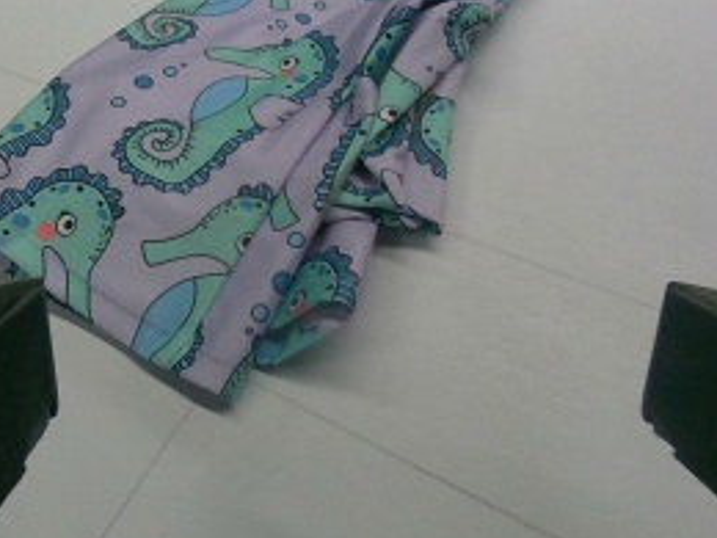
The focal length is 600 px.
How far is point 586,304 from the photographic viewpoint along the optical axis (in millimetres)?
232

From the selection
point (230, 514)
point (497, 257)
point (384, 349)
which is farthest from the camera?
point (497, 257)

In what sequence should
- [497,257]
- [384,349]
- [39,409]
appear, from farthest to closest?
[497,257] > [384,349] > [39,409]

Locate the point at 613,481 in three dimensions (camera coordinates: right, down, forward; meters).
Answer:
(0.078, 0.066, 0.196)

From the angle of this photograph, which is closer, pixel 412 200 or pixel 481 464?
pixel 481 464

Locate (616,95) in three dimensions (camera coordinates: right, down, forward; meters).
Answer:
(0.121, -0.083, 0.298)

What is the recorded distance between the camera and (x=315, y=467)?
19.5 cm

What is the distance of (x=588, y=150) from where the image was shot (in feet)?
0.909

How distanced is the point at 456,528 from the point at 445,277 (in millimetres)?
91

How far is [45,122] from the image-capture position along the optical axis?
0.244 metres

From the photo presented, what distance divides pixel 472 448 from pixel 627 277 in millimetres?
93

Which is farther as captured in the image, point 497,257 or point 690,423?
point 497,257

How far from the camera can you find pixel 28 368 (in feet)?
0.256

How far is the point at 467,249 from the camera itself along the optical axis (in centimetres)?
24.5

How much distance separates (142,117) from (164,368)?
10.9 centimetres

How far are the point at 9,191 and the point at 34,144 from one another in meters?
0.025

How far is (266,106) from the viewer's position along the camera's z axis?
257 millimetres

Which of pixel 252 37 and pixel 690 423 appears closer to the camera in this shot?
pixel 690 423

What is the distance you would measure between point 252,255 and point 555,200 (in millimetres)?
130

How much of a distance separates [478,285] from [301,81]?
121 millimetres

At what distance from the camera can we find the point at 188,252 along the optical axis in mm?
219

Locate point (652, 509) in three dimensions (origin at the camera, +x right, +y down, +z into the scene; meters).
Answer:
(0.087, 0.072, 0.191)

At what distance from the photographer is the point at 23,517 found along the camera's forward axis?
0.182m
